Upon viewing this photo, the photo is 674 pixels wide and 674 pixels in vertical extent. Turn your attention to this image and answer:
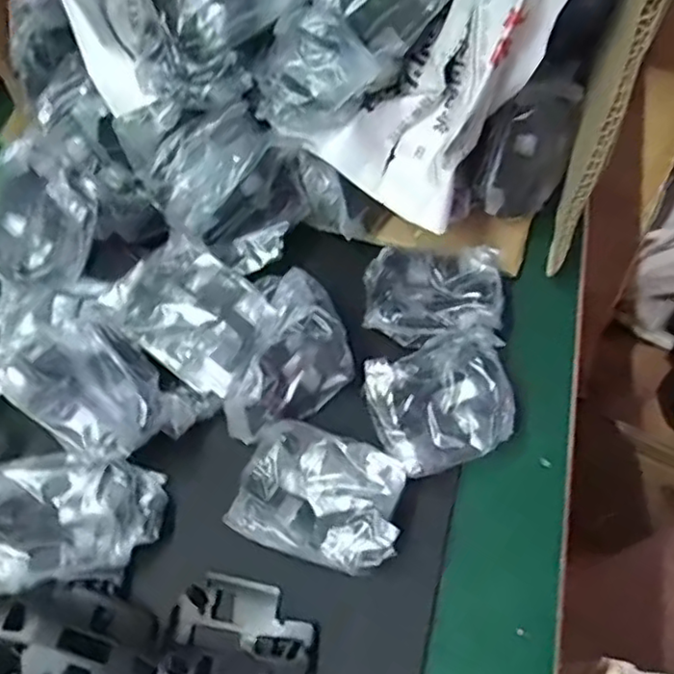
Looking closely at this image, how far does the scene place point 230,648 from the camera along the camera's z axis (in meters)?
0.309

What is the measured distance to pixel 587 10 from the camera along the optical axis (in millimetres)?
343

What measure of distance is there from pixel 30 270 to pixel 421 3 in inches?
8.97

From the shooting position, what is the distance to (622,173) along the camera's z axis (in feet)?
2.404

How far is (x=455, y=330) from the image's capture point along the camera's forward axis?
35.0 cm

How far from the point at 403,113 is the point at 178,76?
0.367 ft

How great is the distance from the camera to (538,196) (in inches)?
14.86

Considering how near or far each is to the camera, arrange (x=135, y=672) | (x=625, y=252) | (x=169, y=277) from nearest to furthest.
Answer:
(x=135, y=672), (x=169, y=277), (x=625, y=252)

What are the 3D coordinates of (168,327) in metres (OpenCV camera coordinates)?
(-0.079, -0.004, 0.316)

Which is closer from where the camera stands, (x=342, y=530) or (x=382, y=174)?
(x=342, y=530)

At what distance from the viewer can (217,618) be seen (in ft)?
1.025

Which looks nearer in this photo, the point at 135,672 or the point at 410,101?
the point at 135,672

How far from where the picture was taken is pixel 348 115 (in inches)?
13.40

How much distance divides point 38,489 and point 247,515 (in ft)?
0.335

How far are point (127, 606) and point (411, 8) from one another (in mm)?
312

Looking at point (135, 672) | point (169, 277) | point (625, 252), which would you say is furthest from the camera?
point (625, 252)

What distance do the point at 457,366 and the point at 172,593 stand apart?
192mm

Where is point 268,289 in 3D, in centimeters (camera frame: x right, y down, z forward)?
(-3.5, -2.4, 33.8)

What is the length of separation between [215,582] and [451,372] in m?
0.155

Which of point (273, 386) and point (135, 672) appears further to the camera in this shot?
point (273, 386)

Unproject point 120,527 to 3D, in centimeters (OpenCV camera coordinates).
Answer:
(-10.0, 8.8, 30.8)

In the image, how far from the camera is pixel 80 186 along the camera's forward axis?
327mm

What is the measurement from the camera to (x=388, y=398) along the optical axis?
12.98 inches
